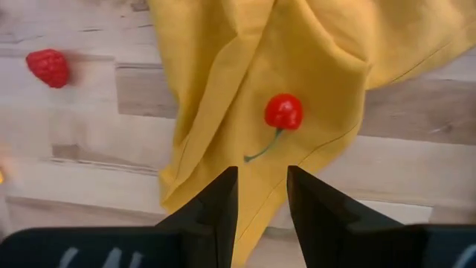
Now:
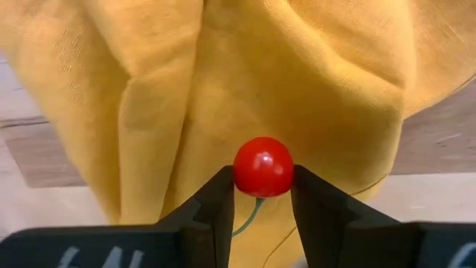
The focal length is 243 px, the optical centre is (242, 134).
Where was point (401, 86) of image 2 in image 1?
[365, 62]
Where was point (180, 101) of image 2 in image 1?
[247, 58]
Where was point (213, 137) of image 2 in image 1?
[256, 88]
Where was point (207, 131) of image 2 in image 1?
[254, 84]
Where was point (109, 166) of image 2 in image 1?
[192, 95]
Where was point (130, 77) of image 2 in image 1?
[236, 35]
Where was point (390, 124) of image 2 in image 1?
[358, 83]
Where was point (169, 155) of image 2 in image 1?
[231, 92]
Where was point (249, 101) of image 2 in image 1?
[282, 70]
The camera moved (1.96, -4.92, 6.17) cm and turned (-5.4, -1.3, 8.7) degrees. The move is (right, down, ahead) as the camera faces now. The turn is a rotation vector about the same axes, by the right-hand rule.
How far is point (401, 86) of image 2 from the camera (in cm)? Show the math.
Same point in image 1: (365, 62)
Lens distortion: small
With the camera's turn undone = (365, 62) rotated by (5.4, 1.3, -8.7) degrees = (362, 16)
Shift in y = 16 - 86 = -70 px
Pixels from centre = 16 - 134 = -118 px
Depth = (focal length · move down - pixels from centre · move ahead) / shift = (243 · (-4.92) - (-118) · 6.17) / (-70) = (-1195.56 - (-728.06)) / (-70) = -467.5 / (-70) = 6.7 cm
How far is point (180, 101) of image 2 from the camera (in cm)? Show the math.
Same point in image 1: (247, 58)
Lens distortion: small
With the camera's turn undone = (247, 58) rotated by (5.4, 1.3, -8.7) degrees = (239, 32)
Shift in y = 32 - 101 = -69 px
Pixels from centre = 32 - 134 = -102 px
Depth = (focal length · move down - pixels from centre · move ahead) / shift = (243 · (-4.92) - (-102) · 6.17) / (-69) = (-1195.56 - (-629.34)) / (-69) = -566.22 / (-69) = 8.2 cm
